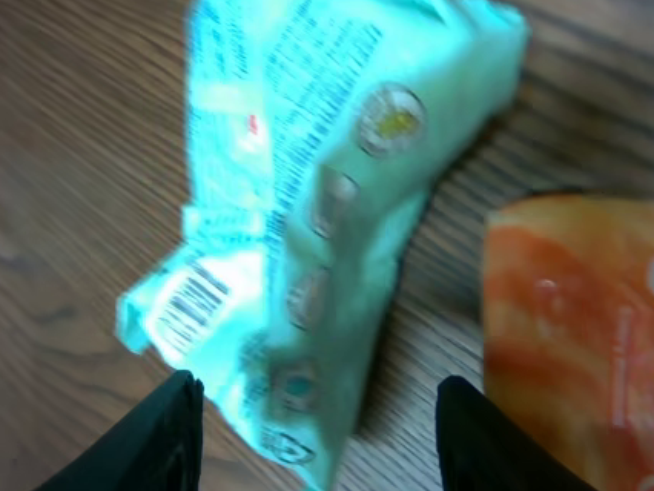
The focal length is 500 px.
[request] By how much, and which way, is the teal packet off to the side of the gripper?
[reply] right by 0.4 cm
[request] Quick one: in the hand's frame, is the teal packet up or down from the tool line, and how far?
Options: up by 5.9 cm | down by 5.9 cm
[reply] up by 5.9 cm
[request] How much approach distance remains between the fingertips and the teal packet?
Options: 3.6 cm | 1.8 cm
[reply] 1.8 cm
